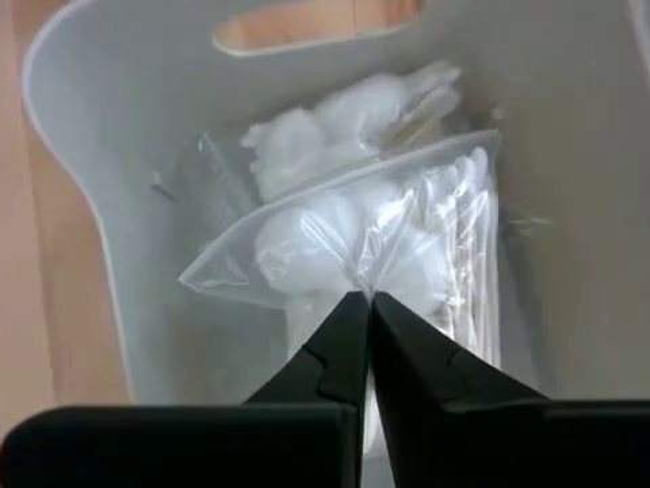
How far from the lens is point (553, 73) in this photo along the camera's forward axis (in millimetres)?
120

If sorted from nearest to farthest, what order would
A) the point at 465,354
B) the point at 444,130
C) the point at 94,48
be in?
1. the point at 465,354
2. the point at 94,48
3. the point at 444,130

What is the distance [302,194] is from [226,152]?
0.05 metres

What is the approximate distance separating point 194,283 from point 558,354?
13.6cm

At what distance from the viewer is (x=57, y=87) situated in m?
0.10

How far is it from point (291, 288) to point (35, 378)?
11.0cm

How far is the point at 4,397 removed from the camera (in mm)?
162

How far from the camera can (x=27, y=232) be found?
0.17 m

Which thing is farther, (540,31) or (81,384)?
(81,384)

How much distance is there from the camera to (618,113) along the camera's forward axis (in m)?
0.11

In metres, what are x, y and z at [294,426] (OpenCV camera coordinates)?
(-0.002, 0.014, 0.035)

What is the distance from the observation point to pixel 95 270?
0.552 ft

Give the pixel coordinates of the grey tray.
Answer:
(106, 202)

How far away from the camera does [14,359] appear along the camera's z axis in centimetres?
16.3

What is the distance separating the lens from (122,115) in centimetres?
12.4

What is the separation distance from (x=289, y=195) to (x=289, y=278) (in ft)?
0.08

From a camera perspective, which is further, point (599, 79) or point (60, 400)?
point (60, 400)

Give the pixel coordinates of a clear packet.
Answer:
[363,231]

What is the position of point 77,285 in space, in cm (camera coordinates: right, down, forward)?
(-9.3, 1.6, 16.7)
